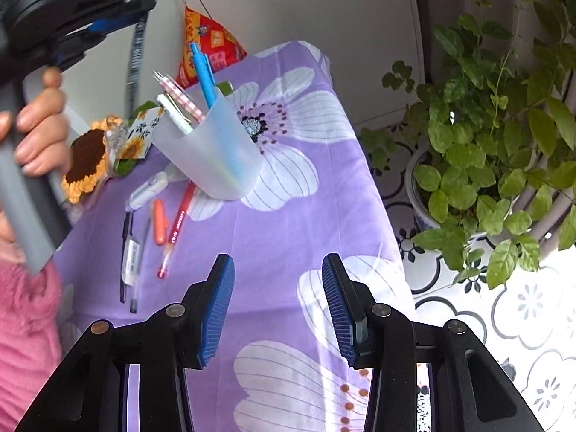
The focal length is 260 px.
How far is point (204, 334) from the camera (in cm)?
7.0
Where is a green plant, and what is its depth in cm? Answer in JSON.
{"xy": [489, 123], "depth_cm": 30.9}
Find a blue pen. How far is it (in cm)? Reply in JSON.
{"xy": [204, 73], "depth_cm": 20.2}
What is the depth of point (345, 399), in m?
0.13
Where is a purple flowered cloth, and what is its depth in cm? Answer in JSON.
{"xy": [277, 389], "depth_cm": 15.0}
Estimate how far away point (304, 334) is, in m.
0.17
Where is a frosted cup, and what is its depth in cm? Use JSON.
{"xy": [218, 156], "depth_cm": 21.8}
